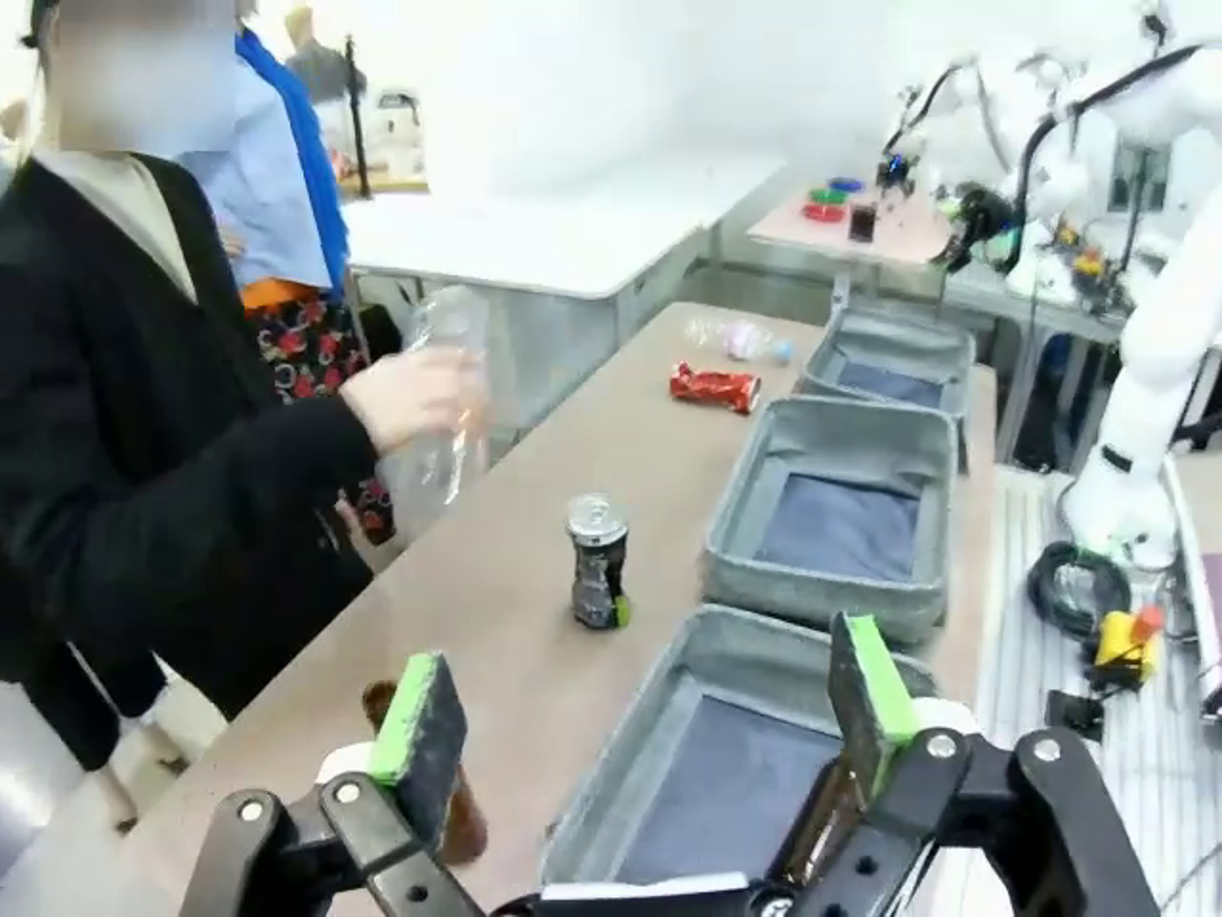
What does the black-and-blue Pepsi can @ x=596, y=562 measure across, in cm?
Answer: The black-and-blue Pepsi can @ x=596, y=562: about 4.1 centimeters.
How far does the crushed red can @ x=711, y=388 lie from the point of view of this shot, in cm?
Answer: Depth: 93.9 centimeters.
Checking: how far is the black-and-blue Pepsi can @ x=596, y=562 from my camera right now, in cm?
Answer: The black-and-blue Pepsi can @ x=596, y=562 sits about 58.3 centimeters away.
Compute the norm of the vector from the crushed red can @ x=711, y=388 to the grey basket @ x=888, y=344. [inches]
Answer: Around 12.8 inches, point to point.
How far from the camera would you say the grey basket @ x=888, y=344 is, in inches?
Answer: Estimated at 40.3 inches.
